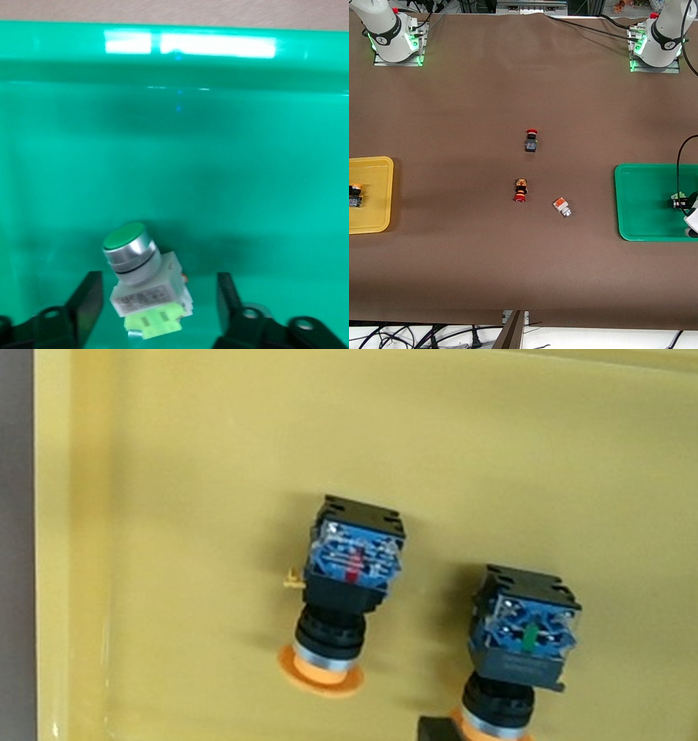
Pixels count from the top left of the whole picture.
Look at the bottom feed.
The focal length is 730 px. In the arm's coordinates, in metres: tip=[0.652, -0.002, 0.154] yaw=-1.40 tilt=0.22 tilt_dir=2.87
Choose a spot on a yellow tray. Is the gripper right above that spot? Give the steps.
Yellow tray: pixel (215, 372)
Where the gripper would land: (263, 497)
Gap right in the picture ≈ -0.019 m
Gap up in the picture ≈ 0.054 m
Picture right, in the arm's axes = (cos(yaw), sin(yaw)) = (cos(-1.40), sin(-1.40)) = (0.170, -0.985)
Picture up, in the arm's axes = (-sin(yaw), cos(yaw)) = (0.985, 0.170)
Move = gap right × picture right + gap up × picture up = -0.019 × (0.170, -0.985) + 0.054 × (0.985, 0.170) = (0.050, 0.028) m
Target = tip + move = (0.652, -0.002) + (0.050, 0.028) = (0.702, 0.026) m
Length of the move = √(0.050² + 0.028²) = 0.057 m
Lined up (within 0.02 m)? 0.057 ≥ 0.02, so no
